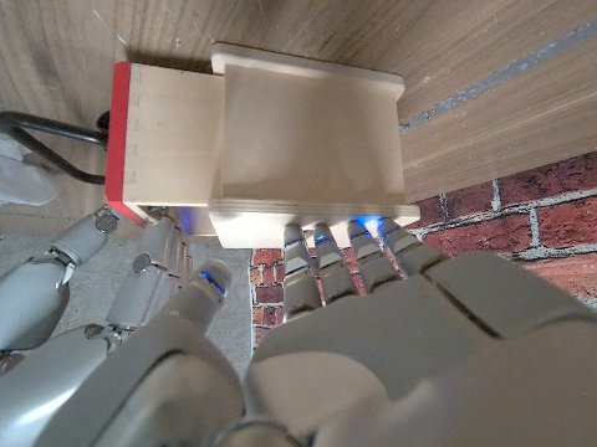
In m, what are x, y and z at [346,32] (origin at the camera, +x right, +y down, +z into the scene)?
(0.033, -0.117, 0.186)

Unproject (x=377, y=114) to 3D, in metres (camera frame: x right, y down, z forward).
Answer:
(0.061, -0.076, 0.208)

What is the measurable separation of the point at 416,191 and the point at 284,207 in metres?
0.414

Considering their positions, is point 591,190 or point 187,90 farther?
point 591,190

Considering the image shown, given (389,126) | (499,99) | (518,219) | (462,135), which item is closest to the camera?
(389,126)

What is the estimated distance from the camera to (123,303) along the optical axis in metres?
0.188

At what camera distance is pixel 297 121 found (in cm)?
18.8

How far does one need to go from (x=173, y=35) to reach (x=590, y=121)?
412mm

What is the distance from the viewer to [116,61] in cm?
21.3

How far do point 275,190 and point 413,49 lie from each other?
14.0 centimetres

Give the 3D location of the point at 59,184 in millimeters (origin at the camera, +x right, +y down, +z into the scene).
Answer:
(-329, -49, 415)

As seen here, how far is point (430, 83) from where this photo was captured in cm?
23.0

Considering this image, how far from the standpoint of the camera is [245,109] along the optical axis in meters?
0.181

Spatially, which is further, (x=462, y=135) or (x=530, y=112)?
(x=462, y=135)

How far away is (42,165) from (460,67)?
47.5 cm

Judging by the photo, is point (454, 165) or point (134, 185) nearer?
point (134, 185)

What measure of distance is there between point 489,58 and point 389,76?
0.077m

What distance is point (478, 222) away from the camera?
0.461 metres

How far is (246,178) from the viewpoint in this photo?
0.169m

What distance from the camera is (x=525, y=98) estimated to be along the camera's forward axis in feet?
0.807

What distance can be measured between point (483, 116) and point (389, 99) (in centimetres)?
13.4

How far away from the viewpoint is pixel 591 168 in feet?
1.137

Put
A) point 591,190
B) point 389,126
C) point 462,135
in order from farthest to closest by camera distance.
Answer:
1. point 591,190
2. point 462,135
3. point 389,126
